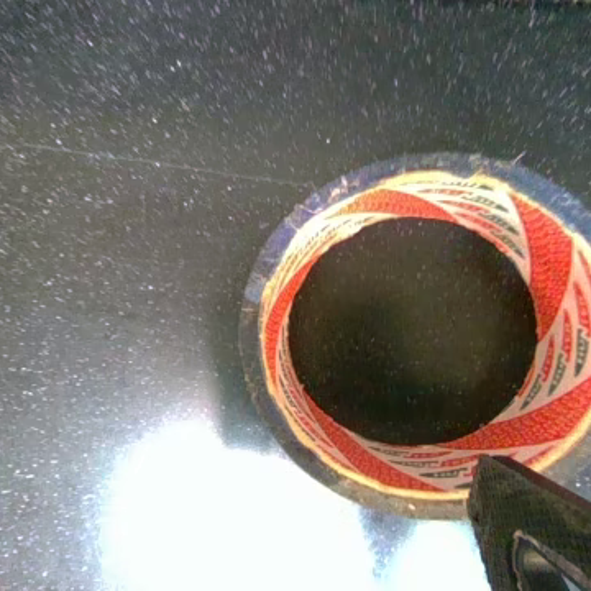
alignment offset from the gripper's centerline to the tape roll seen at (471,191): right: 6 centimeters and up: 3 centimeters
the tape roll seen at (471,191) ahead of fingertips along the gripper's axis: 6 centimeters
